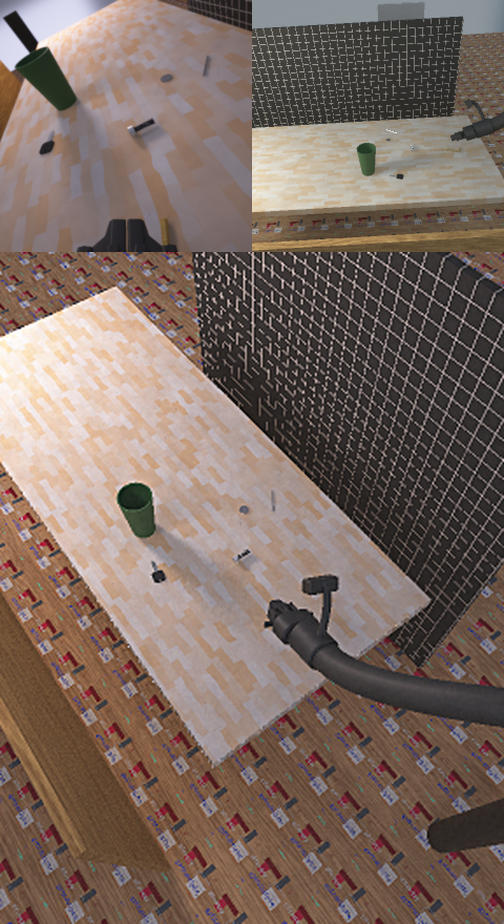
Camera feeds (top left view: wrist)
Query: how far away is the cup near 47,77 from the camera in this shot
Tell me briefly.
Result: Maybe 359 millimeters.
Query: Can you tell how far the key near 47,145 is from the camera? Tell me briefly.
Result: Roughly 344 millimeters.
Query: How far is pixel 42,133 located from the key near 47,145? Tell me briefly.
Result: Approximately 52 millimeters.
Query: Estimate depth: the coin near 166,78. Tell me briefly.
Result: Approximately 345 millimeters.
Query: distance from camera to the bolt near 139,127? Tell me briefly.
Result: 274 millimeters.
